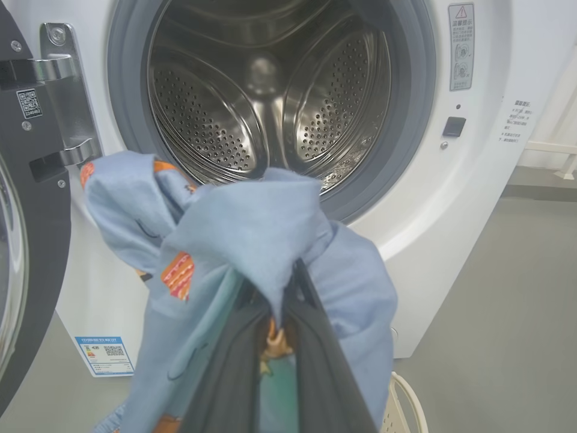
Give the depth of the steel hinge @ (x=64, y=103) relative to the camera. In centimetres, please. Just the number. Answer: 26.2
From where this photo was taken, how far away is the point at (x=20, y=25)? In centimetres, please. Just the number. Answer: 24.1
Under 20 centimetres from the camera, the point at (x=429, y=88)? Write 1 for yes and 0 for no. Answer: 0
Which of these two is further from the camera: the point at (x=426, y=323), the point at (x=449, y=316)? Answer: point at (x=449, y=316)
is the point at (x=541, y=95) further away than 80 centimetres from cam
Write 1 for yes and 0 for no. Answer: 0
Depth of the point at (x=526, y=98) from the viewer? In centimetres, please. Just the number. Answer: 32.2
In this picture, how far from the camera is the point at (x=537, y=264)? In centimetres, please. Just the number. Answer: 94.0
